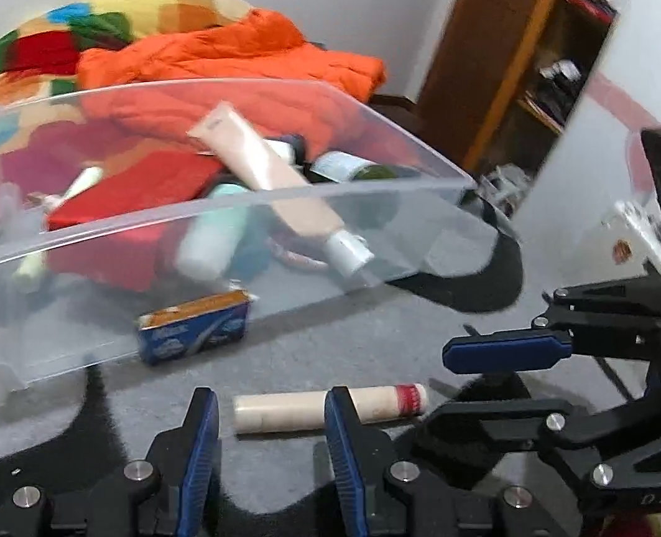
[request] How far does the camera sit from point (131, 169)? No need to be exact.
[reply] 19 cm
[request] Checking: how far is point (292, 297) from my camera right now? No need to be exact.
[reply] 19 cm
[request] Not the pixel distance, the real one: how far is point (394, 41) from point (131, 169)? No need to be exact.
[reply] 232 cm
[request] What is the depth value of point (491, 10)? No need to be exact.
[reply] 167 cm
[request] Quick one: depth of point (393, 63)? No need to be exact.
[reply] 217 cm
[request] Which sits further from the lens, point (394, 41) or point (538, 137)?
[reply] Point (394, 41)
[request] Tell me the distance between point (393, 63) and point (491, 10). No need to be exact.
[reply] 74 cm
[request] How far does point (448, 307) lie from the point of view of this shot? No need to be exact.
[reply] 23 cm
